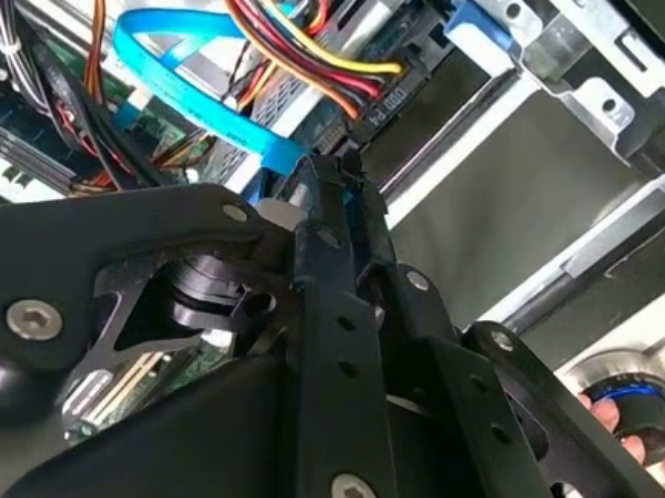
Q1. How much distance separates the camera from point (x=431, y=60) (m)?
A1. 0.152

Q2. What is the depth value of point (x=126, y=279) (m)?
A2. 0.089

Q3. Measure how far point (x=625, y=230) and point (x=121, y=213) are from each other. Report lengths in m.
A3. 0.130

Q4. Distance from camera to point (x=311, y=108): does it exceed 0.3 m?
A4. no

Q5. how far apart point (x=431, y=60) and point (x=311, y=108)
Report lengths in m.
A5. 0.033

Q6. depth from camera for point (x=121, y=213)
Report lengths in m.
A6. 0.092

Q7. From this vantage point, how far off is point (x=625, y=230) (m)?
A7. 0.163

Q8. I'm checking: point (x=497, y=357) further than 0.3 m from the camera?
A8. no

